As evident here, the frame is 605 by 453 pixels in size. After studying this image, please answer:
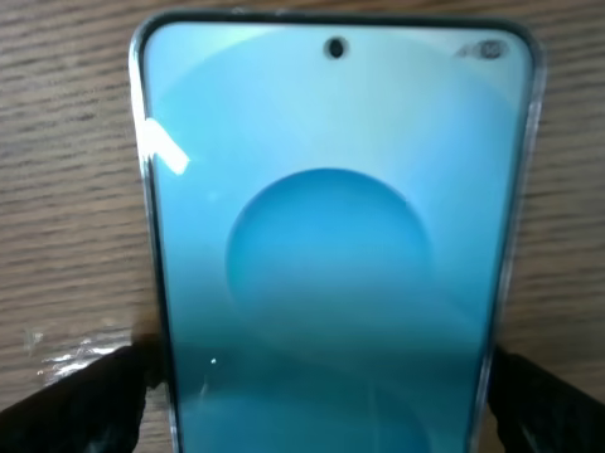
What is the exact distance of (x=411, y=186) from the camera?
0.076m

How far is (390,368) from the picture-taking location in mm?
87

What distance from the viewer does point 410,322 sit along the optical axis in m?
0.084

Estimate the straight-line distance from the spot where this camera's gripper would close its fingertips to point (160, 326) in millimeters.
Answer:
39

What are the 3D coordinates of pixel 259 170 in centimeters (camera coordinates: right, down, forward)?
(-0.8, -1.0, 7.7)

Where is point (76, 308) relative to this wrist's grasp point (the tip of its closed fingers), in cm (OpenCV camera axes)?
(-5.6, -1.5, 0.1)

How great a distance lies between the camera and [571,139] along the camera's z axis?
80 mm

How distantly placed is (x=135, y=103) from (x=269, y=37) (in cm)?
3.0

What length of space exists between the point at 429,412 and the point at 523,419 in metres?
0.020

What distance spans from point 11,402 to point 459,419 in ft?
0.357

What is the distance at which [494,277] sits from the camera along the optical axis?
8.2 centimetres

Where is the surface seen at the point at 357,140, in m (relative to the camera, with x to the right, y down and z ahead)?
(0.010, -0.016, 0.074)

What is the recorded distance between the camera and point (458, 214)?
7.7 centimetres

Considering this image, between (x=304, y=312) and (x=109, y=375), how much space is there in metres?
0.041

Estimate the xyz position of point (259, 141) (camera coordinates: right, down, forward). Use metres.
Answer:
(-0.008, -0.015, 0.075)

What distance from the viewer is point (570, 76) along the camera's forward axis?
3.02 inches

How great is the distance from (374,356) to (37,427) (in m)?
0.060

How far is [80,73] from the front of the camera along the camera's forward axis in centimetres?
8.1

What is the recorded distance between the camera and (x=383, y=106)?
2.86 inches

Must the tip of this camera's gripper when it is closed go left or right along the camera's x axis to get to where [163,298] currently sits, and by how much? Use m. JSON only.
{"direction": "left", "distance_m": 0.034}

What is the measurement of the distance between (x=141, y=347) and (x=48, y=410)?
0.032m
